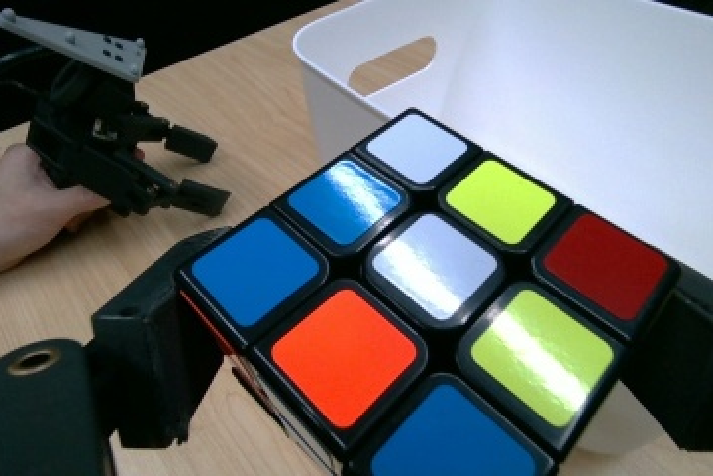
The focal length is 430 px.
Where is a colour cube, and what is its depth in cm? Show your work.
Position in the image: (424, 302)
Edges: (257, 213), (588, 420)
Size in the image = sqrt((588 - 257)^2 + (420 - 213)^2) = 390 px
True size ≈ 6.2 cm
Distance from the camera = focal length * true size / size in the image = 430 * 6.2 / 390 = 6.8 cm
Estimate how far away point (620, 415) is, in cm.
17.0
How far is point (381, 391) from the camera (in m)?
0.061
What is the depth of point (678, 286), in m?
0.073
